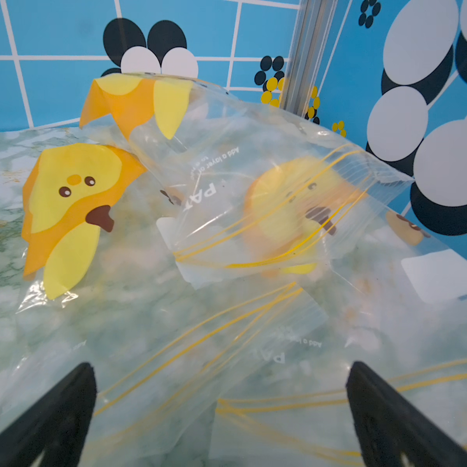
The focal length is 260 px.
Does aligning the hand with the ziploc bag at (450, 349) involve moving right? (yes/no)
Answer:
yes
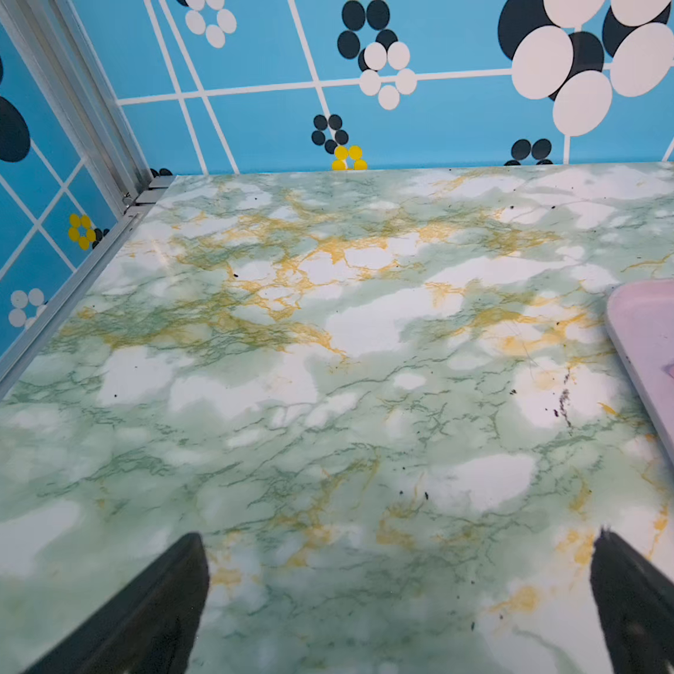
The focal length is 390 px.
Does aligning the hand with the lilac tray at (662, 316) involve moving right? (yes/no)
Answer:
yes
